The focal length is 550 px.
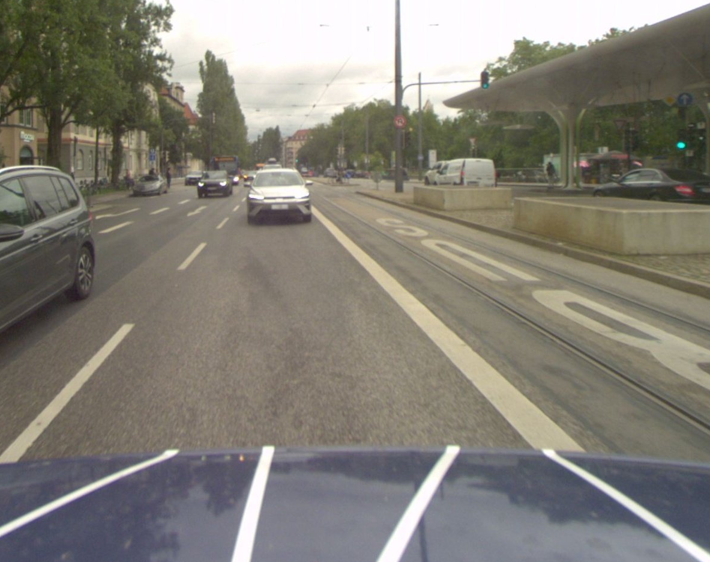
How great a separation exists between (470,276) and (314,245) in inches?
159

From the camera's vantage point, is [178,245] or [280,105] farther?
[280,105]

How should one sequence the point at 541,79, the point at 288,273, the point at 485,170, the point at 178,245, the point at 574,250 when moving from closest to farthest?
the point at 288,273 < the point at 574,250 < the point at 178,245 < the point at 485,170 < the point at 541,79

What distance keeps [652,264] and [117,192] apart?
34807 mm

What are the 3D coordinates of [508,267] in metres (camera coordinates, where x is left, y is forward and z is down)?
(-2.25, 9.03, -0.27)

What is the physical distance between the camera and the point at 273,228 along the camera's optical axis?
14.0 metres

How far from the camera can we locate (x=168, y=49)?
41226mm

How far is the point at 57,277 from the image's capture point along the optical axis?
5498 mm

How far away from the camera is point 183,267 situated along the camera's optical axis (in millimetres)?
9201

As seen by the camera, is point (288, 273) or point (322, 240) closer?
point (288, 273)

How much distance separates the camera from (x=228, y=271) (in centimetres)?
879

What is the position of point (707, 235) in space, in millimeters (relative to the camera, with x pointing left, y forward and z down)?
(-4896, 8729, -749)

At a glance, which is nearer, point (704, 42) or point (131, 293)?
point (131, 293)

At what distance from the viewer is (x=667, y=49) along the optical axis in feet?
94.8

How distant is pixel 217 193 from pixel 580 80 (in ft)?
71.1

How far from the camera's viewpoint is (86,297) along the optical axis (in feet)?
21.1

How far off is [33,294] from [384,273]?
191 inches

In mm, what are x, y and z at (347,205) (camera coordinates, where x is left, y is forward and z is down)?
(458, 21539, -2980)

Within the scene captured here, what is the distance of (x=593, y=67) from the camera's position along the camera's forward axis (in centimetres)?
3055

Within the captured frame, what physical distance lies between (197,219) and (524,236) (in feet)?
34.9

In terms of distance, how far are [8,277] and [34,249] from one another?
62 cm

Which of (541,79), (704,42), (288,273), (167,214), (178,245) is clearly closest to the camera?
(288,273)

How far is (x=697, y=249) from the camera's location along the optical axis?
28.8 feet
